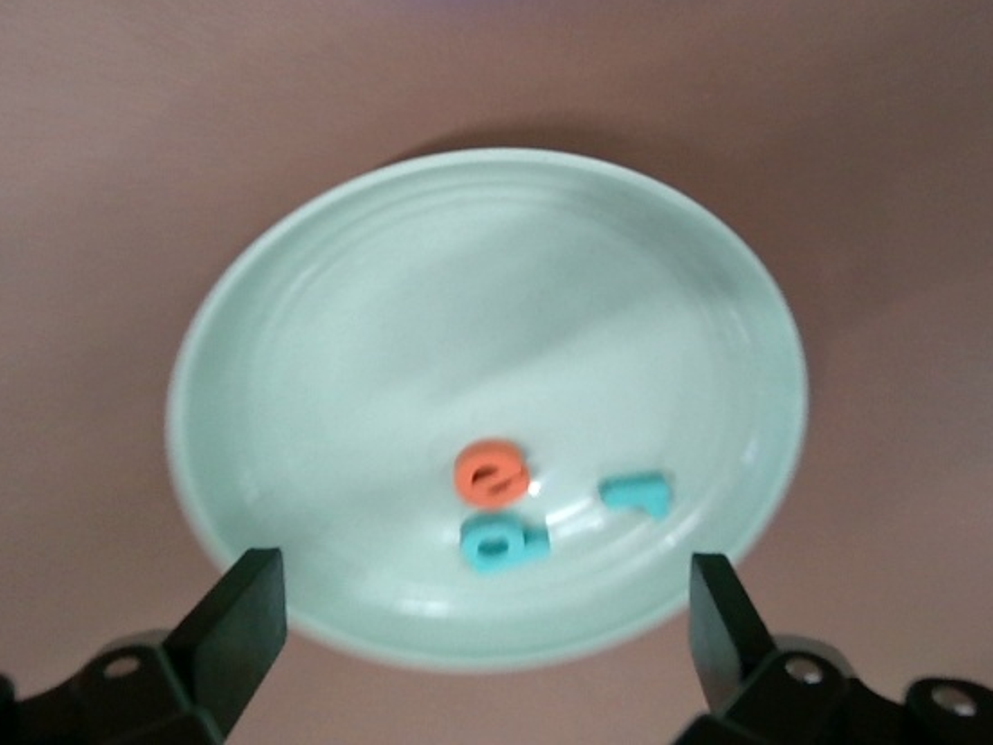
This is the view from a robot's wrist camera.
- narrower than 290 millimetres, the plate?
- Yes.
- How much distance separates the camera from the plate? Reply in plain English.
- The distance between the lens and the plate is 221 millimetres.
